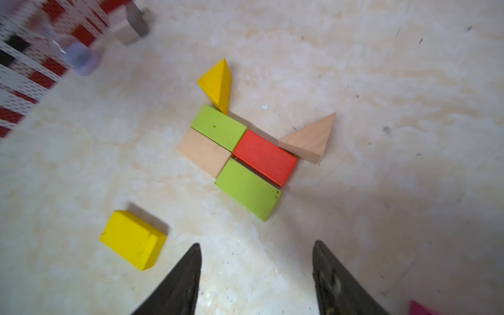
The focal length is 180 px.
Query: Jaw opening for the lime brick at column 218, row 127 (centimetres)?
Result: 3.0 centimetres
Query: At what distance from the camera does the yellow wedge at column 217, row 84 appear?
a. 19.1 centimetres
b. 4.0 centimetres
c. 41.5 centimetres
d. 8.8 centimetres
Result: a
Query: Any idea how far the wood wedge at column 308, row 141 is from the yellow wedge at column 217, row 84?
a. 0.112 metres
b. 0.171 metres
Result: a
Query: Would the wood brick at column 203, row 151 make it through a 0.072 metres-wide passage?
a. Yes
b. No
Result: a
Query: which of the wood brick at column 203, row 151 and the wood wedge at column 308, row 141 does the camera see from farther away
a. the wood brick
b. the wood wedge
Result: a
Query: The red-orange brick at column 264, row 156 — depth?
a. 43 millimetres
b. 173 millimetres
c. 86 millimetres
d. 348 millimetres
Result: b
